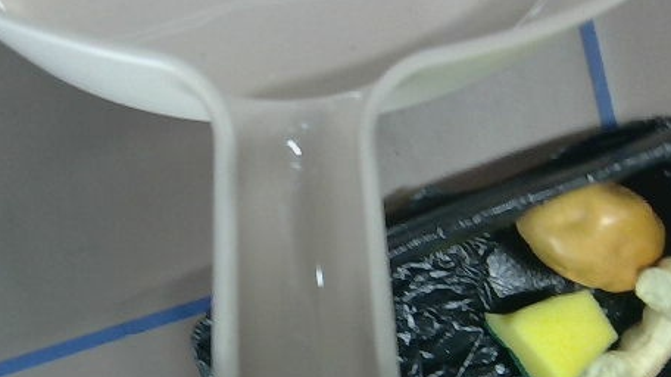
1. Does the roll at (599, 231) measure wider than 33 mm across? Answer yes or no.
yes
